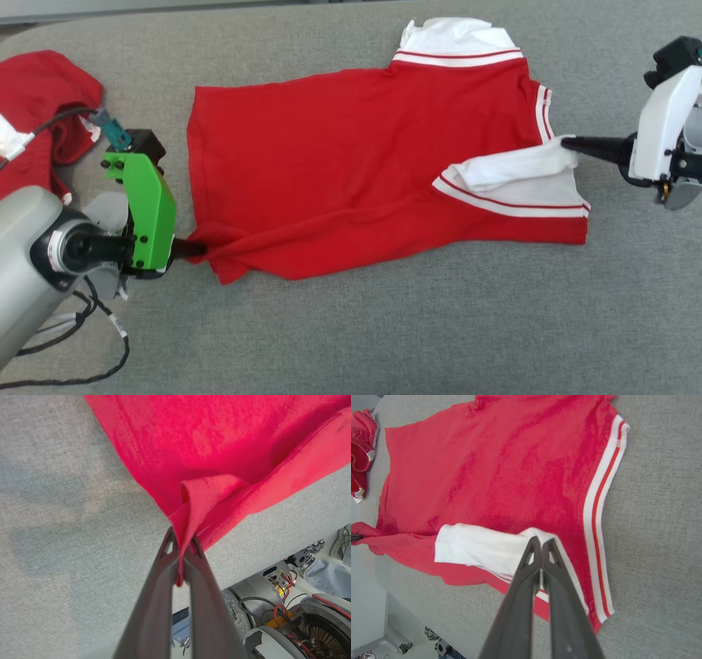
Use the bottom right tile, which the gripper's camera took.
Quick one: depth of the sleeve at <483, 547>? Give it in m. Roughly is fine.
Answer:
0.15m
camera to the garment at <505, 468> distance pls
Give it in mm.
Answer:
219mm
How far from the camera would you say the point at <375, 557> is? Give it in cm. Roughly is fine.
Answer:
44cm
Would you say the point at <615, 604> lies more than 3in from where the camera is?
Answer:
Yep
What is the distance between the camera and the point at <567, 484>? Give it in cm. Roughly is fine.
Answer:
18cm
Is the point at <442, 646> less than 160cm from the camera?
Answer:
Yep
